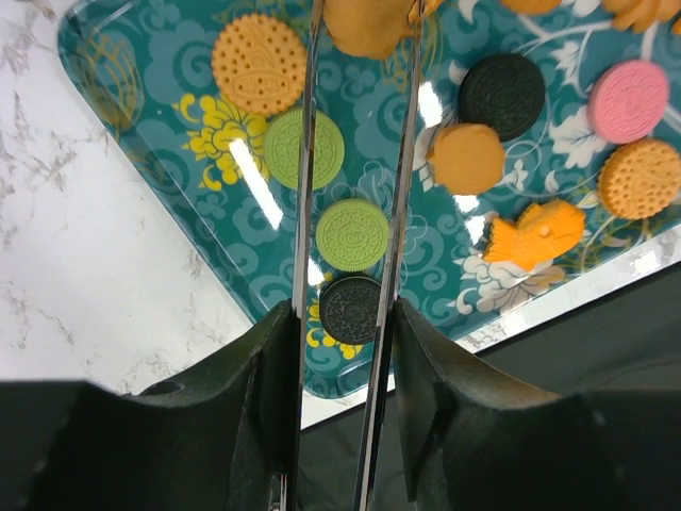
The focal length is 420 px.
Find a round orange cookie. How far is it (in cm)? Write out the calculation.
Location: (259, 53)
Opposite edges: (213, 54), (305, 74)
Span in pixels = sqrt((305 - 213)^2 + (74 - 54)^2) = 94 px
Real span: about 4.6 cm
Distance from the camera = focal length * real span / span in pixels = 420 * 4.6 / 94 = 20.6 cm
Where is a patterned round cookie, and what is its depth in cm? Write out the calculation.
Location: (351, 236)
Opposite edges: (351, 199), (351, 270)
Span in pixels = 270 - 199 = 71 px
Real span: about 4.4 cm
Distance from the camera = focal length * real span / span in pixels = 420 * 4.4 / 71 = 26.0 cm
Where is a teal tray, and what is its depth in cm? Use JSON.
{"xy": [135, 58], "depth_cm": 21.6}
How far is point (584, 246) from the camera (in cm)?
27.1
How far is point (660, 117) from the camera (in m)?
0.237
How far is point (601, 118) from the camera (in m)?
0.235
